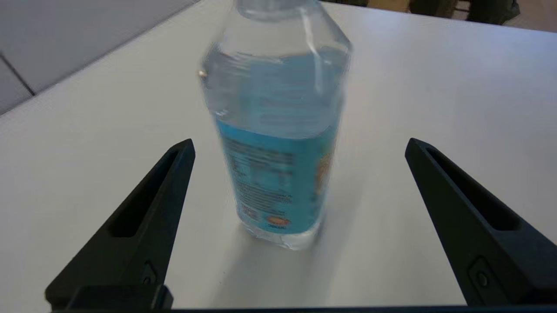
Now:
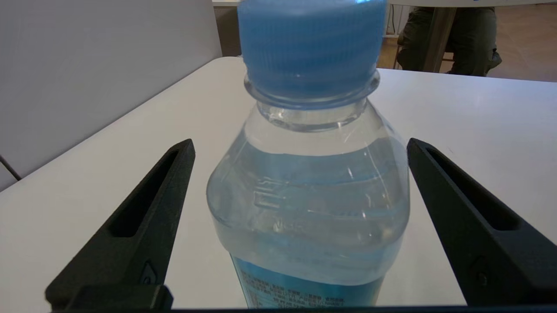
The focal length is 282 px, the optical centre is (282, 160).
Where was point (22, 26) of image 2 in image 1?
out of view
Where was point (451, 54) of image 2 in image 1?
[467, 4]
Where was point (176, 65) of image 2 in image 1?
out of view
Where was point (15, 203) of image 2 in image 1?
[33, 113]
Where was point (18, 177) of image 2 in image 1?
[32, 92]
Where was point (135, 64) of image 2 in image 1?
out of view
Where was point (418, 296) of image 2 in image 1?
[373, 198]
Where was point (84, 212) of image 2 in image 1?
[95, 124]
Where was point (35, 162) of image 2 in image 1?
[45, 79]
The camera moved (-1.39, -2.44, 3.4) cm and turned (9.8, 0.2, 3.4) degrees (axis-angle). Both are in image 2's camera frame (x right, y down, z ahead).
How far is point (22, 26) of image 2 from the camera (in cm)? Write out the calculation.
In image 1: out of view, so can't triangulate
Depth: about 27.9 cm
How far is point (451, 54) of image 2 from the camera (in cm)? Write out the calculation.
In image 1: (467, 4)
Lens distortion: small
Corrected for the turn = (467, 4) rotated by (-9.8, -0.2, -3.4) degrees = (444, 53)
Parallax in x = 444 - 451 = -7 px, too small to triangulate
Depth: about 123.8 cm
